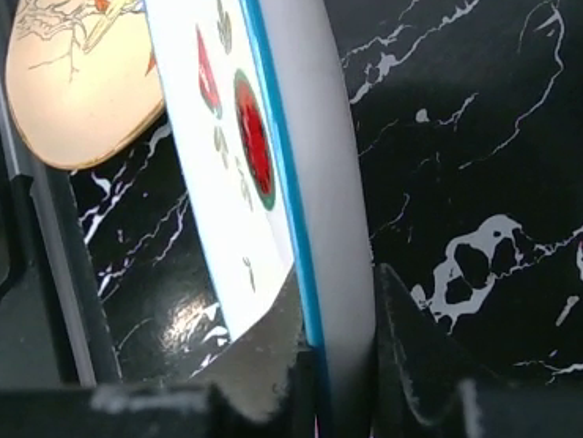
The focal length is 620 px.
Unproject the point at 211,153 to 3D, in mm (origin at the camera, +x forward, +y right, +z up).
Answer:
(244, -30, 26)

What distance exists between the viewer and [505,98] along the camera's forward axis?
0.708ft

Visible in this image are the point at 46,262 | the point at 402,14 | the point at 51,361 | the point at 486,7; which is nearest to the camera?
the point at 486,7

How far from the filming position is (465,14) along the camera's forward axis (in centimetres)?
23.3

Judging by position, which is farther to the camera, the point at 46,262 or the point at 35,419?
the point at 46,262

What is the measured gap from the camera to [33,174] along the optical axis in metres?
0.415

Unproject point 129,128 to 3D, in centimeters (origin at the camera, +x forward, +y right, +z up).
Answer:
(31.4, -7.9, 4.5)

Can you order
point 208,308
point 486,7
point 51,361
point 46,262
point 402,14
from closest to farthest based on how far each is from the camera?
point 486,7, point 402,14, point 208,308, point 51,361, point 46,262

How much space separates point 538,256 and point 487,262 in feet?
0.058

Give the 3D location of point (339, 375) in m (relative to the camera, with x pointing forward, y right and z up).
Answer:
(0.097, 0.008, -0.024)

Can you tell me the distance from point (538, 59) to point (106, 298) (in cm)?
24.4

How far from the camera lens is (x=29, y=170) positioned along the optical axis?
42.0cm

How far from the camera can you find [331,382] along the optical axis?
0.096 meters

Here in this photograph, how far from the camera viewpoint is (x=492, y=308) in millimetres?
205

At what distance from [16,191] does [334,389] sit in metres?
0.367

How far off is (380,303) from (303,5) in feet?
0.175

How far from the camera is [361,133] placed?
0.830ft

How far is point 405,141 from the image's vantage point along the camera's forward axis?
23.9 cm

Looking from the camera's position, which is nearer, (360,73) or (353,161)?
(353,161)

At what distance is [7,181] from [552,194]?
1.151ft

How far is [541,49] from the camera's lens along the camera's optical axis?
0.690ft

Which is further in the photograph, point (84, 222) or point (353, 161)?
point (84, 222)

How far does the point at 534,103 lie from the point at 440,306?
7.9 cm
